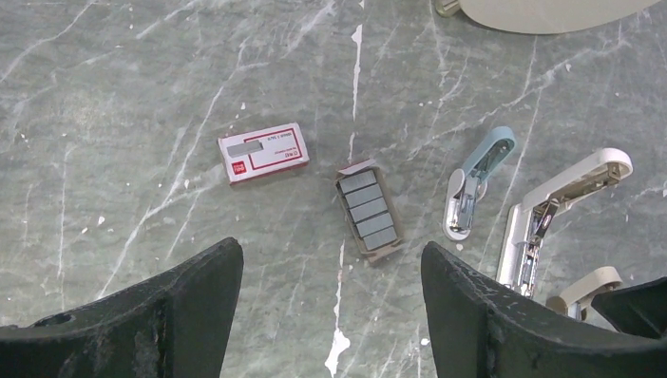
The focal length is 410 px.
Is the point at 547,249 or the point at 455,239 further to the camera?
the point at 547,249

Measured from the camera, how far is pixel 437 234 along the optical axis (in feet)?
1.276

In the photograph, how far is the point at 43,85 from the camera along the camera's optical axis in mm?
322

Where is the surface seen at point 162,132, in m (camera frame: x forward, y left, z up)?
(0.339, 0.139, 0.046)

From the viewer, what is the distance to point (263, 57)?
376mm

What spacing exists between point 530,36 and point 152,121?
41.6 centimetres

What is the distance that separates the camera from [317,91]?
1.259 feet

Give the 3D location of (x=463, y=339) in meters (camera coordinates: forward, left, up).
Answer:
(0.094, -0.030, -0.035)

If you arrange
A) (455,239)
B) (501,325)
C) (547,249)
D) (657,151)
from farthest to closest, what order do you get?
1. (657,151)
2. (547,249)
3. (455,239)
4. (501,325)

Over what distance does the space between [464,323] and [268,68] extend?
0.326 meters

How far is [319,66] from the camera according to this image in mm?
389

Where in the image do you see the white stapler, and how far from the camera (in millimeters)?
[516,239], 392 millimeters

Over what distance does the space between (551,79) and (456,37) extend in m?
0.128

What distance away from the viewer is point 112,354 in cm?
6.7

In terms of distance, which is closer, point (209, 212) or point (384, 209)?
point (209, 212)

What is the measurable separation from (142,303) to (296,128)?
0.277m

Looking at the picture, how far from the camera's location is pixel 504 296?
92 millimetres

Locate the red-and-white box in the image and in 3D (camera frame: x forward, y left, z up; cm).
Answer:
(263, 153), at (34.2, 5.7, 2.9)

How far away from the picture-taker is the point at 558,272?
41.8 cm
